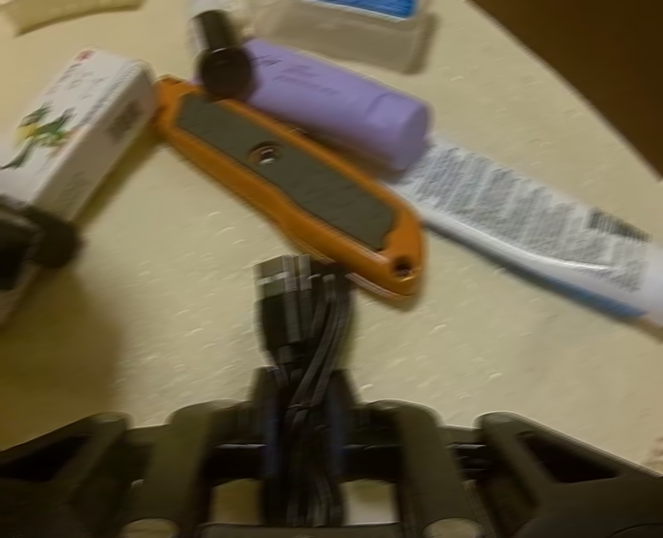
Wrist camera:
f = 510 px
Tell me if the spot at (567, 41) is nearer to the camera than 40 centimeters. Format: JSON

{"estimate": true}

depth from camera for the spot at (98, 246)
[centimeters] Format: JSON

{"estimate_cm": 19.2}

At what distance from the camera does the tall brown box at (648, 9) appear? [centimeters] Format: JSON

{"estimate_cm": 16.5}

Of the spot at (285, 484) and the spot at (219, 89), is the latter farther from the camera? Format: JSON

{"estimate": true}

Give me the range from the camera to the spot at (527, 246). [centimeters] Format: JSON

{"estimate_cm": 18.0}

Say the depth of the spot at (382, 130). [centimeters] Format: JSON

{"estimate_cm": 18.5}

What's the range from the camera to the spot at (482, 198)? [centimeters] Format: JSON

{"estimate_cm": 19.5}

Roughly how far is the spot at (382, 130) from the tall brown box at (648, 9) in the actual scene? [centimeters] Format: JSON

{"estimate_cm": 12.7}

